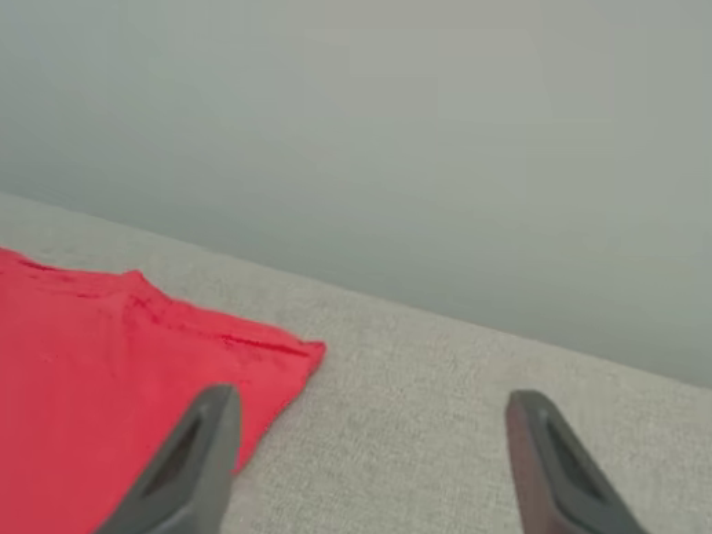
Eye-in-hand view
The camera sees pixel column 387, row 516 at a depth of 0.304 metres.
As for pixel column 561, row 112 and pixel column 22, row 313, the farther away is pixel column 561, row 112.
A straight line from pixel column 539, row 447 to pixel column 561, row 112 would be 0.415 metres long.
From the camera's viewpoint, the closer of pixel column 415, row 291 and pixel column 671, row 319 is pixel column 671, row 319.
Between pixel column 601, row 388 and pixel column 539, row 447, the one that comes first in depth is pixel column 539, row 447.
